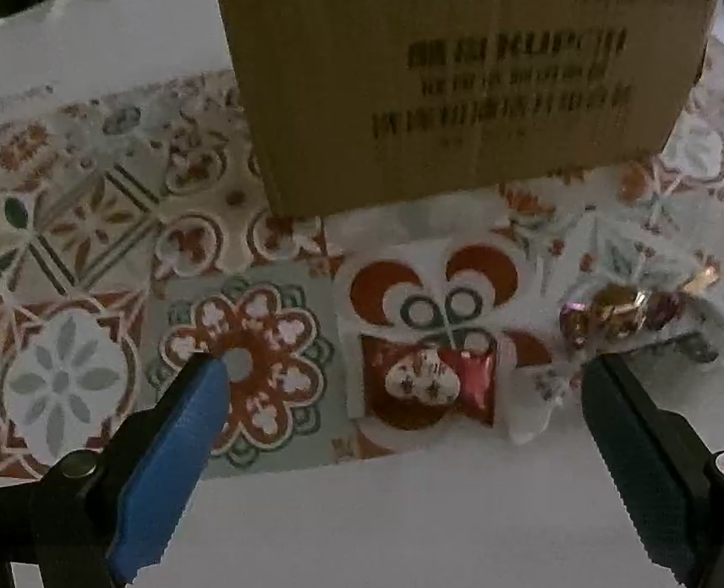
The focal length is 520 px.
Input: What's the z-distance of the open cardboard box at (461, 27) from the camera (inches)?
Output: About 6.9 in from the camera.
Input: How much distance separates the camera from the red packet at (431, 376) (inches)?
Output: Around 7.3 in.
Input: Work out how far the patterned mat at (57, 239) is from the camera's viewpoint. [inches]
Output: I'd say 10.4 in.
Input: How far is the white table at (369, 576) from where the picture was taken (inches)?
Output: The depth is 6.5 in.
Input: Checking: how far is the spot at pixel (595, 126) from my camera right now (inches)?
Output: 9.2 in.
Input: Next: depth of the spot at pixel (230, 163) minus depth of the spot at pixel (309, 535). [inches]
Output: Roughly 4.4 in farther from the camera.
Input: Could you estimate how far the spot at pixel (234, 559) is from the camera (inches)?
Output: Depth: 6.7 in.
